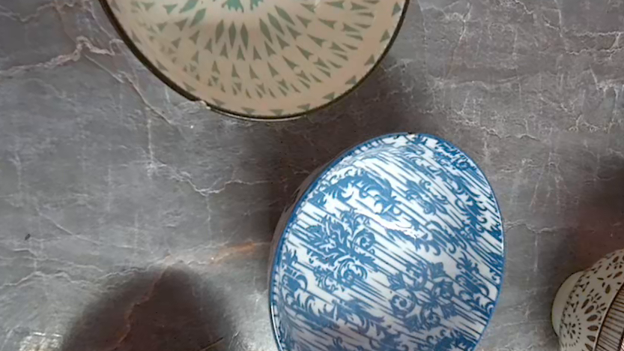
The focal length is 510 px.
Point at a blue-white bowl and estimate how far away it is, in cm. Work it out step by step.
Position in the image: (386, 260)
Endpoints: (271, 273), (502, 273)
Apparent size = 502 - 271 = 231 px
True size ≈ 11.1 cm
Depth = focal length · true size / apparent size = 510 · 11.1 / 231 = 24.5 cm
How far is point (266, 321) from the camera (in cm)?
25.8
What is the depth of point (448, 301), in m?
0.258
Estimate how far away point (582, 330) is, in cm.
28.9
